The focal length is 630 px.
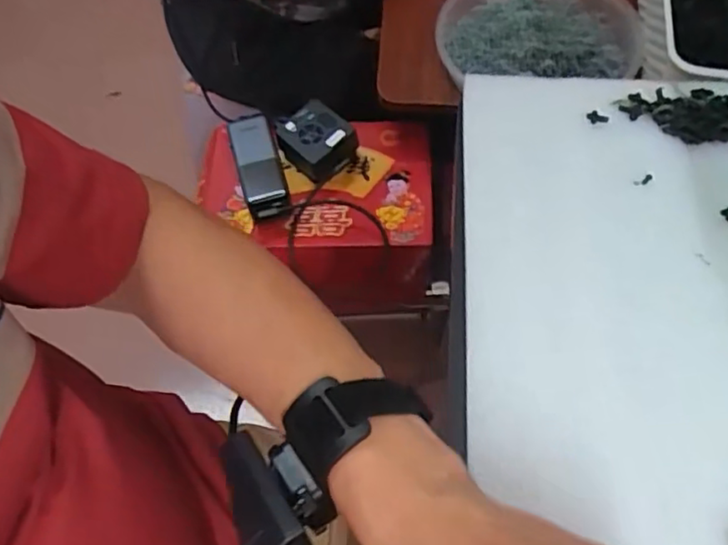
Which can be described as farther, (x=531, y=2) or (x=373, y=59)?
(x=373, y=59)

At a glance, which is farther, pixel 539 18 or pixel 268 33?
pixel 268 33

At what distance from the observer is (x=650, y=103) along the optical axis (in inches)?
17.15

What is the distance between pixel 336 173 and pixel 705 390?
0.54 meters

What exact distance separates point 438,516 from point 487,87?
307 mm

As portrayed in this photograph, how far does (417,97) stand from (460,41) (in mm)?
91

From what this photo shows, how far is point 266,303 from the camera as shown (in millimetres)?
317

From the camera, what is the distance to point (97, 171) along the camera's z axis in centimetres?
32.6

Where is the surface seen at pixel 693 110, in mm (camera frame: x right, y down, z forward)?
(220, -108, 431)

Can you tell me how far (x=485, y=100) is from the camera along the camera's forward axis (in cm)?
44.6

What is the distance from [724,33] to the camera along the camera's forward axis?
0.76 m

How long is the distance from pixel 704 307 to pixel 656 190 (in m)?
0.08

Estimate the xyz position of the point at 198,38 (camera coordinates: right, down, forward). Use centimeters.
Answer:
(-25.5, -36.0, 97.7)

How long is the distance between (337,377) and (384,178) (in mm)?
542

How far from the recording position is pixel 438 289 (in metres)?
0.91

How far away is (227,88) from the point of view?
40.63 inches

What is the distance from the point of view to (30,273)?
0.29m

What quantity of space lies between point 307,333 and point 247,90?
80.5 cm

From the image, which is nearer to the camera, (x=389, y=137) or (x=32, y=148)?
(x=32, y=148)

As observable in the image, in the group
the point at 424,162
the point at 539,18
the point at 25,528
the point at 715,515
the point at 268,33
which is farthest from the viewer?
the point at 268,33

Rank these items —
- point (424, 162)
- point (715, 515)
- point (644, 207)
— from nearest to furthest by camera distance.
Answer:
1. point (715, 515)
2. point (644, 207)
3. point (424, 162)

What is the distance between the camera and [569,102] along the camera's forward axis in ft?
1.42

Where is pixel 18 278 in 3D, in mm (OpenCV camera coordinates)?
(-159, 3, 286)
